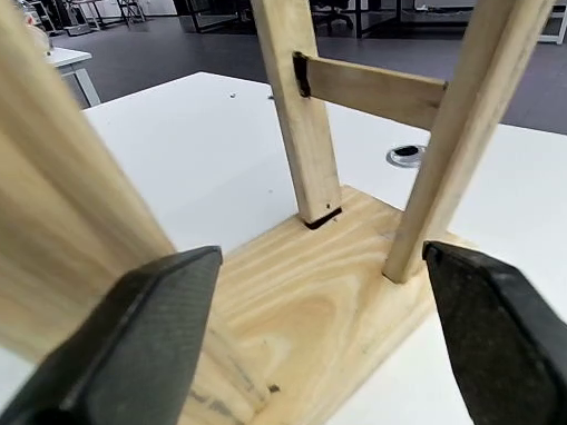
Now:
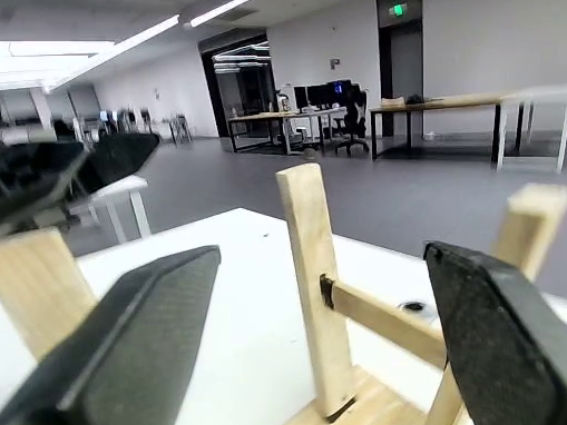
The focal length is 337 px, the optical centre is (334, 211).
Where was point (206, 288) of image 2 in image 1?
on the gripper
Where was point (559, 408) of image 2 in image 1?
on the gripper
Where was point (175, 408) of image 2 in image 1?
on the gripper
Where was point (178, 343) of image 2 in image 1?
on the gripper
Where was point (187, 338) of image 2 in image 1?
on the gripper
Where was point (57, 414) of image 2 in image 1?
on the gripper
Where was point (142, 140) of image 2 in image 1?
moved
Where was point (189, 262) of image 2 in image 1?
on the gripper
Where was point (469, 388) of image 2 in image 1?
on the gripper
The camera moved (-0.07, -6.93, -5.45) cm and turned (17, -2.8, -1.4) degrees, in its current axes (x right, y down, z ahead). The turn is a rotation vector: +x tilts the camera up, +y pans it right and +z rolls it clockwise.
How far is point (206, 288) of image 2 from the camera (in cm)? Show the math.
Same point in image 1: it moves with the camera, so can't triangulate
Depth ≈ 9.1 cm
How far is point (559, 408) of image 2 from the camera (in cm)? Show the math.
Same point in image 1: it moves with the camera, so can't triangulate
Depth ≈ 5.1 cm
